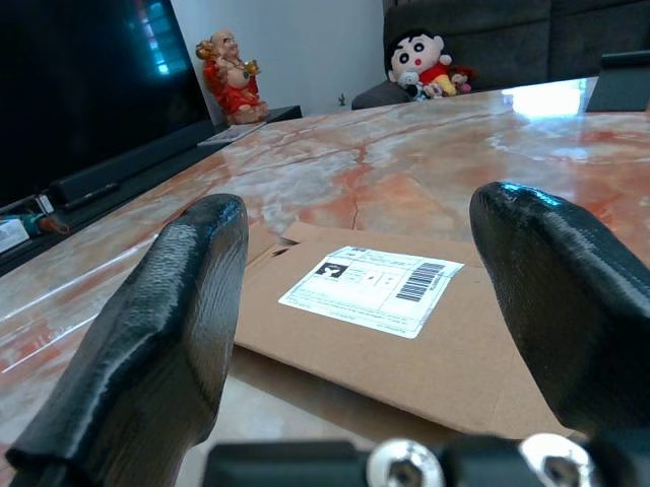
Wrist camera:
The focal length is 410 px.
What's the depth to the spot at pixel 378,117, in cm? Somewhere near 77.7 cm.
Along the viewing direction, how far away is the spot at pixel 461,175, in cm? It's 43.9 cm away.
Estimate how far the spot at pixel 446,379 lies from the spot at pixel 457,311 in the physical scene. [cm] roughly 5.3 cm
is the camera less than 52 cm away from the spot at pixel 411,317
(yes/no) yes
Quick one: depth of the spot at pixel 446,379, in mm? I'd estimate 190 mm.
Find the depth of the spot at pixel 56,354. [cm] Depth: 30.9 cm.
